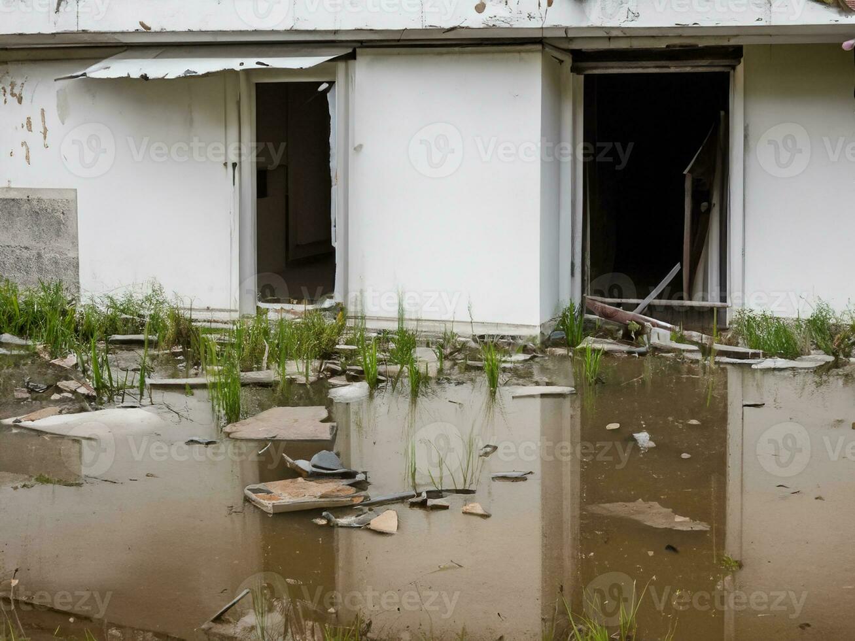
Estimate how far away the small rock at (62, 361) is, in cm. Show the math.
Opposite edges: (51, 363), (76, 355)
Actual size ≈ 20.7 cm
Apparent size = √((76 - 51)² + (363 - 355)²) = 26 px
Focal length ≈ 1010 px
Depth = focal length × actual size / apparent size = 1010 × 20.7 / 26 = 804.1 cm
